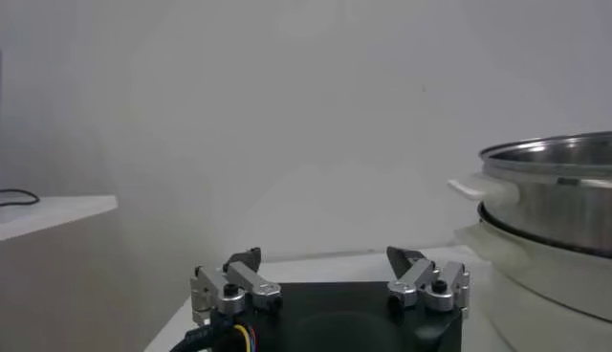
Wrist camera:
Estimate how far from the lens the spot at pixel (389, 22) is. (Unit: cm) 58.6 cm from the camera.
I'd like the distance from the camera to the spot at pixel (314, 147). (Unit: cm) Approximately 63.8 cm.
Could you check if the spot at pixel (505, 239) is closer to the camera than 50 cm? Yes
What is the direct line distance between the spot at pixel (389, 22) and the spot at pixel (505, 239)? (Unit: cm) Just about 45.0 cm.
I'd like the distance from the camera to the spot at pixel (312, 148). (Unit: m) It's about 0.639 m away.
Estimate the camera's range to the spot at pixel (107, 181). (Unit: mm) 686 mm, roughly.
